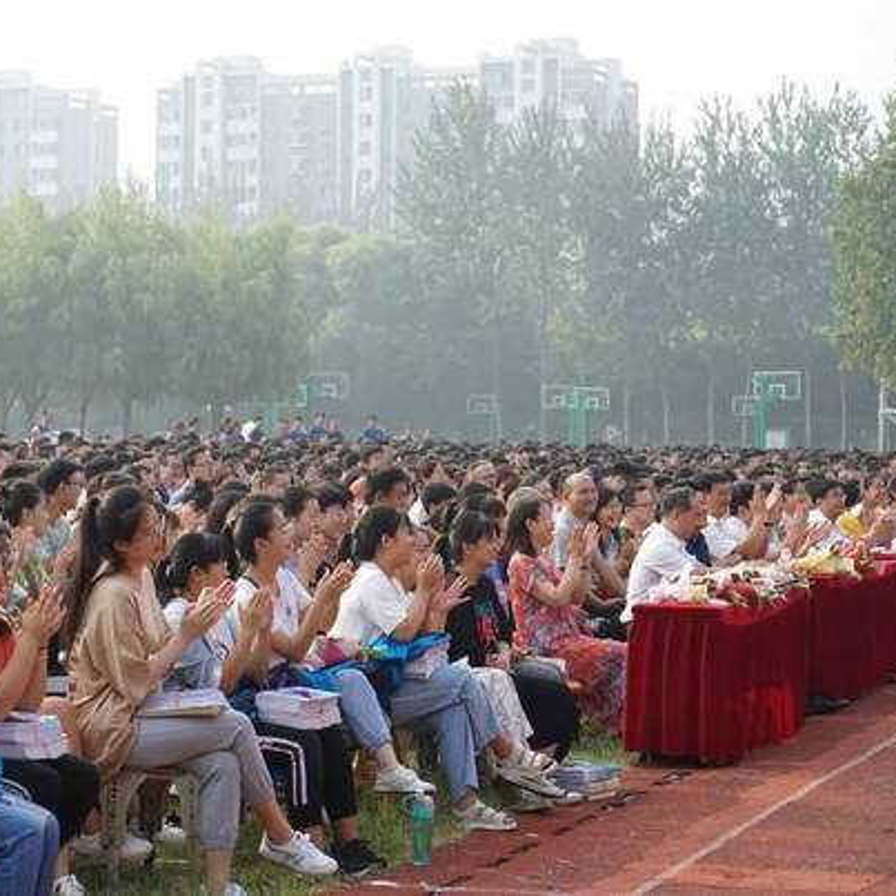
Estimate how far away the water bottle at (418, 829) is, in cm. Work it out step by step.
Edge pixels: (420, 792), (420, 865)
Physical span ≈ 29.3 cm
Span in pixels = 865 - 792 = 73 px
Focal length ≈ 2410 px
Depth = focal length · physical span / span in pixels = 2410 · 29.3 / 73 = 967.3 cm
